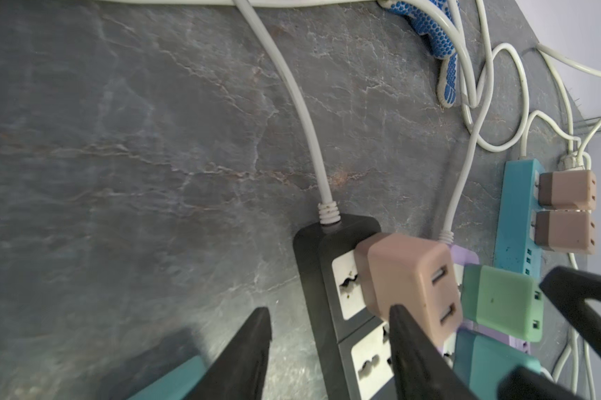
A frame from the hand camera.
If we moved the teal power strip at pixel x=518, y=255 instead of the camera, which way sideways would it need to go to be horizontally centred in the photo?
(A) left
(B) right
A
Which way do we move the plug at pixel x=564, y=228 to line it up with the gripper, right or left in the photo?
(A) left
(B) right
A
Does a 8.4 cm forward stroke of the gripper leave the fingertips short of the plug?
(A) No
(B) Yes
B
